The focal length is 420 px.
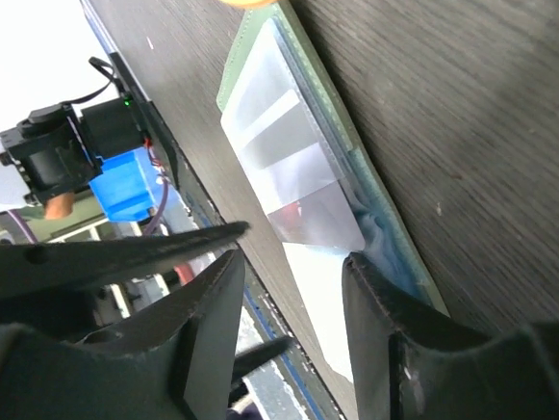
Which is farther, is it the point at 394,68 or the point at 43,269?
the point at 43,269

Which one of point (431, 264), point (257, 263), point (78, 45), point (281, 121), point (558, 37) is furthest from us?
point (78, 45)

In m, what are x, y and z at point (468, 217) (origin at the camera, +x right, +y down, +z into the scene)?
(0.044, 0.002, 0.095)

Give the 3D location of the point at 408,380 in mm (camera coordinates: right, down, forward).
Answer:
(19, 25, 61)

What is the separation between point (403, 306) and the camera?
0.295 ft

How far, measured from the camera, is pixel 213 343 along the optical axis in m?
0.097

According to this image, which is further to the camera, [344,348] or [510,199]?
[344,348]

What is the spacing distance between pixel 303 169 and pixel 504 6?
8.8 centimetres

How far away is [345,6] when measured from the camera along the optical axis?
103 mm

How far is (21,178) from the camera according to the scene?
431 millimetres

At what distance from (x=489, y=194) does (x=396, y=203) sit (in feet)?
0.111

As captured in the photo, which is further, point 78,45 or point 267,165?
point 78,45

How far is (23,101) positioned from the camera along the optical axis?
0.729 m

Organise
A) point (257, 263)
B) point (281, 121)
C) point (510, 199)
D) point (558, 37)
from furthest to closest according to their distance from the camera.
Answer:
point (257, 263) → point (281, 121) → point (510, 199) → point (558, 37)

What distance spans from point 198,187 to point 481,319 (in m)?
0.326

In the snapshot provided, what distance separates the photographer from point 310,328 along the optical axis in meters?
0.256

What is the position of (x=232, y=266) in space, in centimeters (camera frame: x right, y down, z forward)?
(-1.4, 1.7, 12.7)

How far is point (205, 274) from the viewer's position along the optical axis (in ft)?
0.391

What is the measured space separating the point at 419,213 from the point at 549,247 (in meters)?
0.037

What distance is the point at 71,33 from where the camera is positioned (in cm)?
68.9

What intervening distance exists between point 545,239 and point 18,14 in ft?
2.526

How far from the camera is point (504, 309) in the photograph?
9.6 centimetres

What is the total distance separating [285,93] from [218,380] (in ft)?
0.291
